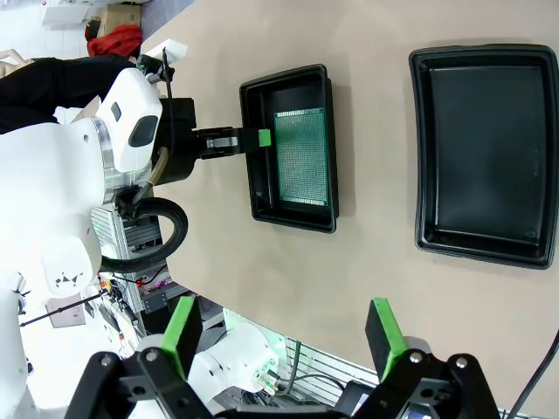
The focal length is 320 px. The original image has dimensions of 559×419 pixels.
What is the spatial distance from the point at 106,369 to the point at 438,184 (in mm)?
303

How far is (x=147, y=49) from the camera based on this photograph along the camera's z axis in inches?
23.37

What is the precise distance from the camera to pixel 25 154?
7.15 inches

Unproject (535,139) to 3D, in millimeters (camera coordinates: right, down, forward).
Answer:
(227, -70, 203)

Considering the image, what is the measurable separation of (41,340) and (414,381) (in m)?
3.191

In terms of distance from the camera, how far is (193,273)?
2.191ft

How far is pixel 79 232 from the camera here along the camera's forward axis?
9.03 inches

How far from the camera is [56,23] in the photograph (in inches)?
76.81

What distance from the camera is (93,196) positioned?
23.9 cm

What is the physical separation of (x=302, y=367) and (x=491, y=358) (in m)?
0.517

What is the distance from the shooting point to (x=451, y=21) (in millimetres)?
225

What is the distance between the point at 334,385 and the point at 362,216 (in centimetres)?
49.4

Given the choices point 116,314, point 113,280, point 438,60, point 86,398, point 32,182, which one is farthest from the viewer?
point 116,314

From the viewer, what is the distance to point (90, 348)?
2.479 m

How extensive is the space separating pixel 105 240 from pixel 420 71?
186.1 centimetres

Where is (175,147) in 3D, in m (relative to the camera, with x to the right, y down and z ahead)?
(-0.101, -0.069, 0.287)

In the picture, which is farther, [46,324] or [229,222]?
[46,324]

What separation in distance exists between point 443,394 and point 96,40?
3.016 meters

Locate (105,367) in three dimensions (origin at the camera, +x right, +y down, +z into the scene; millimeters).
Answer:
(-56, 48, 82)

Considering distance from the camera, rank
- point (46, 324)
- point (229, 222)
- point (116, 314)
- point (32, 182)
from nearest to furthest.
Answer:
point (32, 182)
point (229, 222)
point (116, 314)
point (46, 324)

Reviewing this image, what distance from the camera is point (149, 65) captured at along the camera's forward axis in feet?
0.919

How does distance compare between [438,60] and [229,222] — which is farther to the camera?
[229,222]

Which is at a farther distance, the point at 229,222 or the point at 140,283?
the point at 140,283
